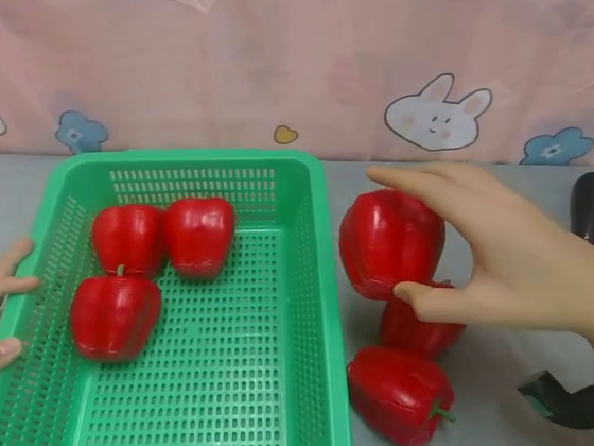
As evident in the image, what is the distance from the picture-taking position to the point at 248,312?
1.707 feet

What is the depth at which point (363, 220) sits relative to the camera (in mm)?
374

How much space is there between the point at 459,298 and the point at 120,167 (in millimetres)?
372

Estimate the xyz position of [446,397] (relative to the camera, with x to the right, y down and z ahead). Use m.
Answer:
(0.127, 0.165, 0.437)

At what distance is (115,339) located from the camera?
443 millimetres

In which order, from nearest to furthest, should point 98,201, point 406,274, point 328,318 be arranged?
1. point 406,274
2. point 328,318
3. point 98,201

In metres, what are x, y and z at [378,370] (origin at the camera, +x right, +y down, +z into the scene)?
(0.070, 0.139, 0.437)

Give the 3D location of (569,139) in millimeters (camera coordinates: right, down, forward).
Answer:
(338, -114, 637)

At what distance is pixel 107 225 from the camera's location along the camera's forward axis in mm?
498

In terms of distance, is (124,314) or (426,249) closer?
(426,249)

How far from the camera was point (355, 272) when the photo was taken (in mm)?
371

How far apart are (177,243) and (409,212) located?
243 millimetres

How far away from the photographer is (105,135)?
25.30 inches

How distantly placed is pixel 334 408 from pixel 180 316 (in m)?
0.211

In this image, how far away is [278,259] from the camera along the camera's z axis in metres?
0.561

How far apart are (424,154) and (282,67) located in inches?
8.81

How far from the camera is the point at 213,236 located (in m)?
0.504

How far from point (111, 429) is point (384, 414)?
23.9 cm

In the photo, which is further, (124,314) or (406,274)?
(124,314)

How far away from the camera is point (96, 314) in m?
0.446

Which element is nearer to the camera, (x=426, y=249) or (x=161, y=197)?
(x=426, y=249)

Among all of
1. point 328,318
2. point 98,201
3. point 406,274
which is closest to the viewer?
point 406,274

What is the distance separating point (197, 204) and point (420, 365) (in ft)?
0.873
